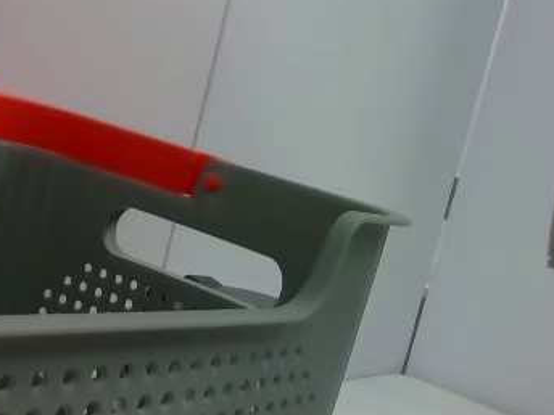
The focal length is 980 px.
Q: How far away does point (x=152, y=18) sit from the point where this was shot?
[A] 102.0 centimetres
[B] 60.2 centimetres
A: [B]
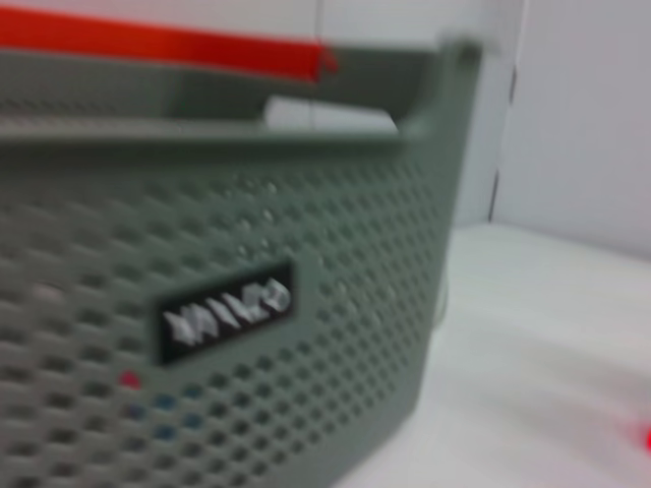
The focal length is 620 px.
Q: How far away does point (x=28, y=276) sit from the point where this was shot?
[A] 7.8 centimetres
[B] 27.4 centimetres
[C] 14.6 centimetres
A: [C]
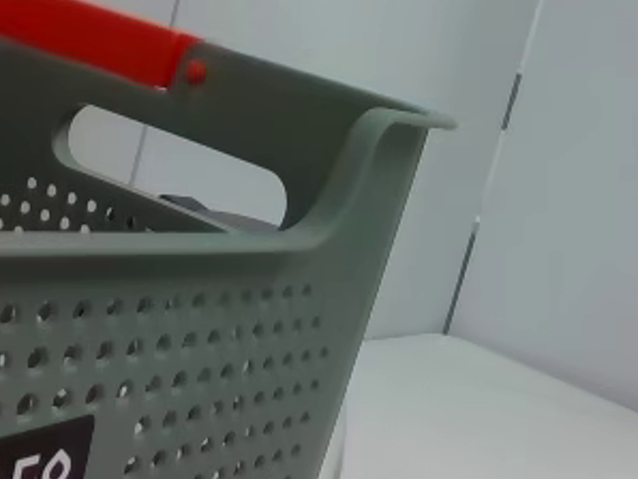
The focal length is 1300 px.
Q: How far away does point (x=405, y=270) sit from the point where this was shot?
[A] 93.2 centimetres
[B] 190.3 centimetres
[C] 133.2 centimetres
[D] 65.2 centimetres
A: [A]
